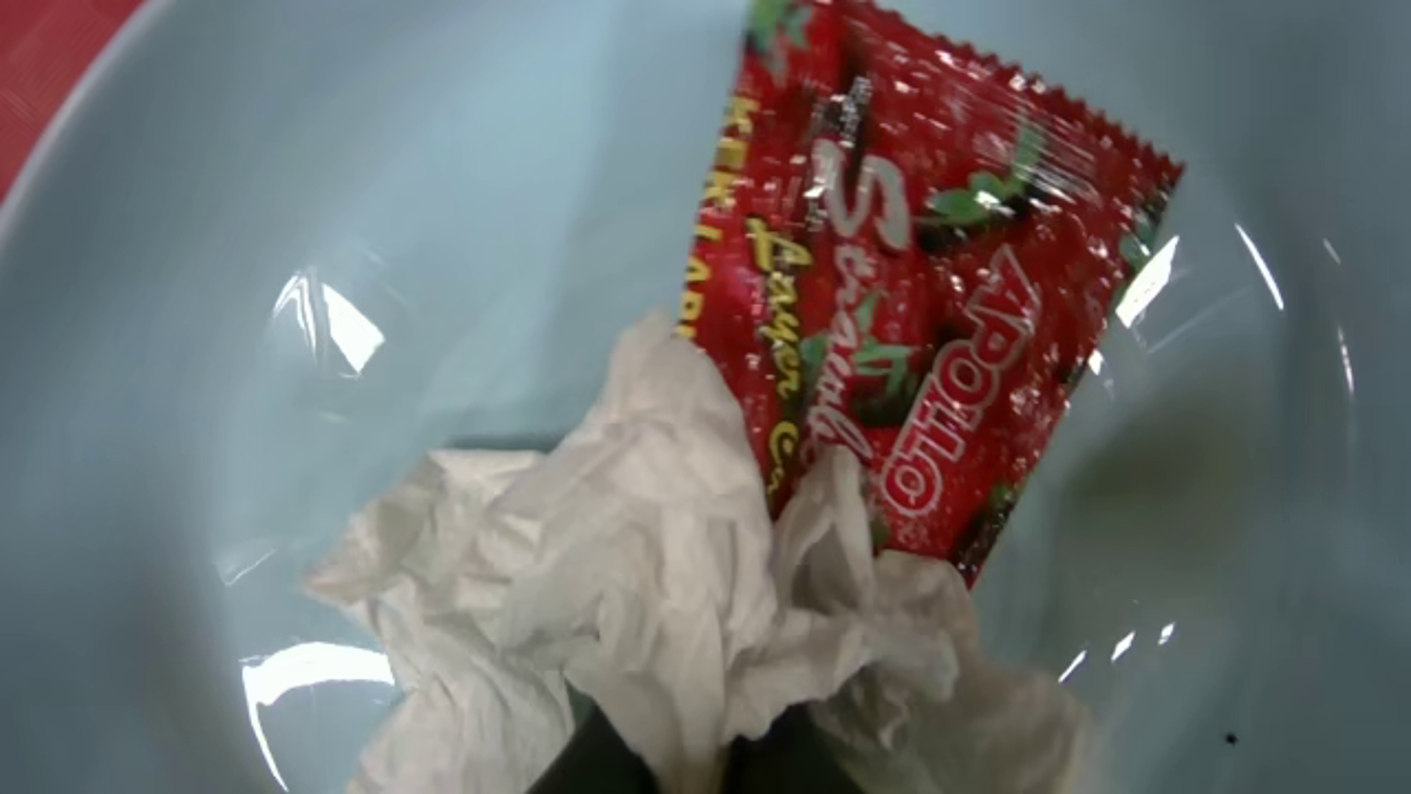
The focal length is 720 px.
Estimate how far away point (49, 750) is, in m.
0.080
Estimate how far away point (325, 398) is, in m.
0.088
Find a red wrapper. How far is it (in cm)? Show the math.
Location: (933, 206)
Opposite edges: (702, 203), (1081, 371)
Apparent size = sqrt((1081 - 702)^2 + (371 - 203)^2) = 415 px
Physical size ≈ 5.6 cm
Distance from the camera = focal length * physical size / apparent size = 720 * 5.6 / 415 = 9.7 cm
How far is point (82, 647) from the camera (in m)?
0.081
